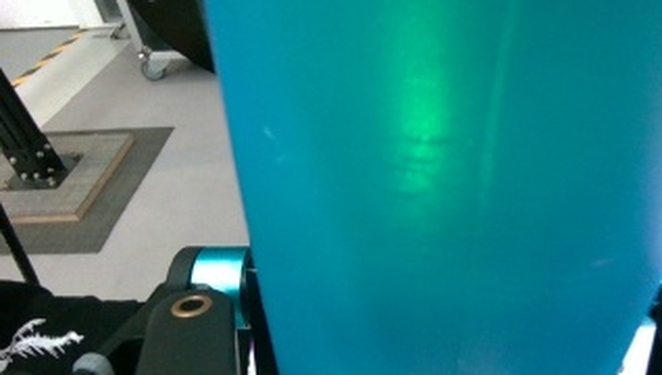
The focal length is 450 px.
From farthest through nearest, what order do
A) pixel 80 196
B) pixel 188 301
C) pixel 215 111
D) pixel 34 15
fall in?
pixel 34 15 → pixel 215 111 → pixel 80 196 → pixel 188 301

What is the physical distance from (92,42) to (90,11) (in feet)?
1.119

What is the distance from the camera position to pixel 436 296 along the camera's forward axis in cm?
5.2

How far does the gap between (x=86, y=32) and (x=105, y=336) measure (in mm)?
2744

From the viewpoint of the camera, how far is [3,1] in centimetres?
275.6

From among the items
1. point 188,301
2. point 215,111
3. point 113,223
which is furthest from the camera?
point 215,111

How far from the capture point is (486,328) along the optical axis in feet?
0.176

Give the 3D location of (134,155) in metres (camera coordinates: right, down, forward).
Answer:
(-0.649, -0.107, 1.570)

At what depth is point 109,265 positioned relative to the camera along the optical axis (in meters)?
1.168

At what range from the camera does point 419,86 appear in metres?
0.039

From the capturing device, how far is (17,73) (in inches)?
88.83

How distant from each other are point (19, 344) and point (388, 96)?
353mm

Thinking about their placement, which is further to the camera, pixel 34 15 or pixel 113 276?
pixel 34 15

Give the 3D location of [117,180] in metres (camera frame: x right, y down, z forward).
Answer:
(-0.656, -0.022, 1.464)

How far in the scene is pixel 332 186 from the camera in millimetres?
47

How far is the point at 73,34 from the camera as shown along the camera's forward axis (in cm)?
263.9

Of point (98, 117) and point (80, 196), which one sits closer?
point (80, 196)

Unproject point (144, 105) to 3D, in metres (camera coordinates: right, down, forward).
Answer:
(-0.723, -0.321, 1.845)

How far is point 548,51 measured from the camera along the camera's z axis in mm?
36

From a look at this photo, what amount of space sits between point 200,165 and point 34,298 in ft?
3.803

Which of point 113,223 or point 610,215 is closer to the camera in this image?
point 610,215

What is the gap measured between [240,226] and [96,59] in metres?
1.536
